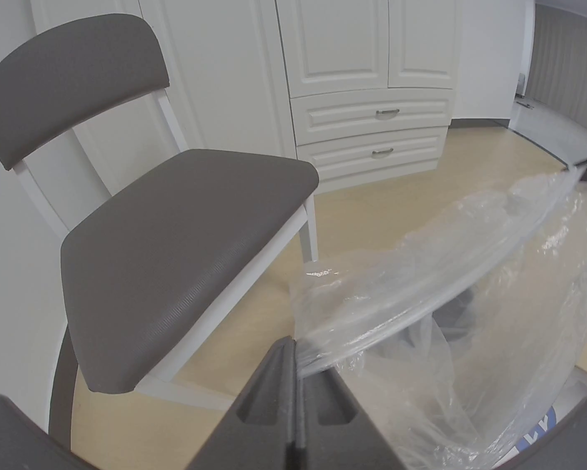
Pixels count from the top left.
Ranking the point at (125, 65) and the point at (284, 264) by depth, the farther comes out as the point at (284, 264).
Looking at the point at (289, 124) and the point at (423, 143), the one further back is the point at (423, 143).
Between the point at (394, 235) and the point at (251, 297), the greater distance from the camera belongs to the point at (394, 235).
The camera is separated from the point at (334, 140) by 0.817 metres.
